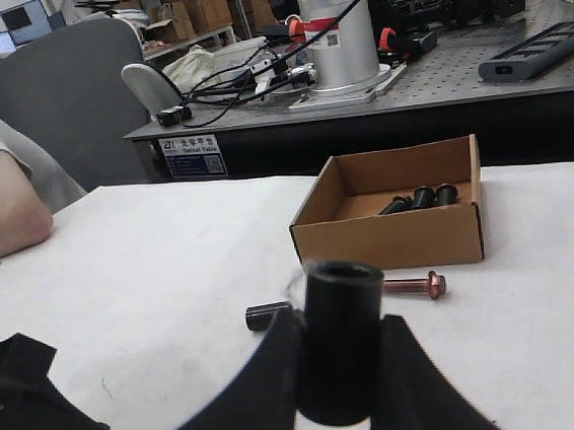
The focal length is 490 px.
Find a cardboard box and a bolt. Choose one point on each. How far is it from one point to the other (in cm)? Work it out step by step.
Cardboard box: at (339, 225), depth ≈ 37.9 cm
Bolt: at (433, 286), depth ≈ 33.8 cm
Difference across the image ≈ 7.6 cm
Depth difference = 37.9 - 33.8 = 4.1 cm
Total distance = √(difference across the image² + depth difference²) = √(7.6² + 4.1²) = 8.6 cm
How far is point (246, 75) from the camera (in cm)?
81.4
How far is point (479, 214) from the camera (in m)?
0.35
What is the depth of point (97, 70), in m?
1.08
